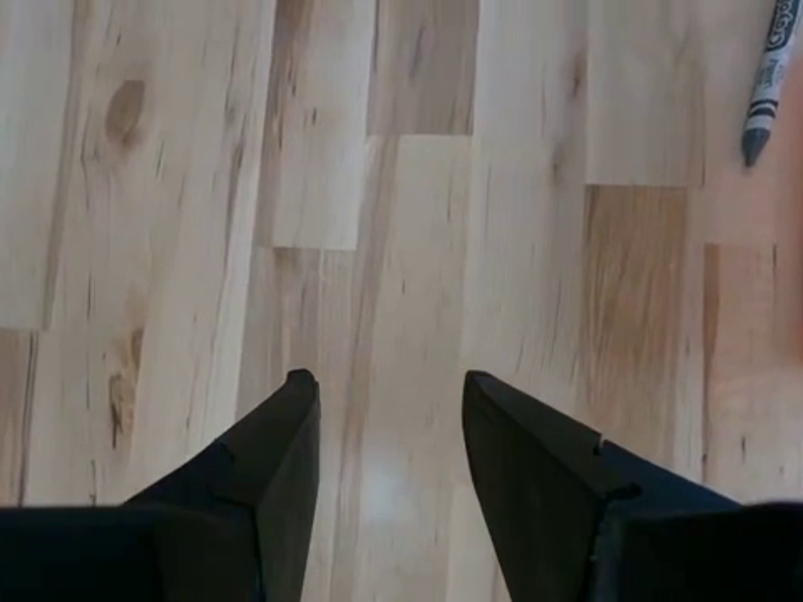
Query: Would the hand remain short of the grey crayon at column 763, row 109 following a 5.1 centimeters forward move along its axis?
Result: Yes.
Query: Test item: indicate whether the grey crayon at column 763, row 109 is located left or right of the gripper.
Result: Right.
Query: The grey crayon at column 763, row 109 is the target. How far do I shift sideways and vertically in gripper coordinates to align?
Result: Right: 14.5 centimeters / up: 5.2 centimeters.
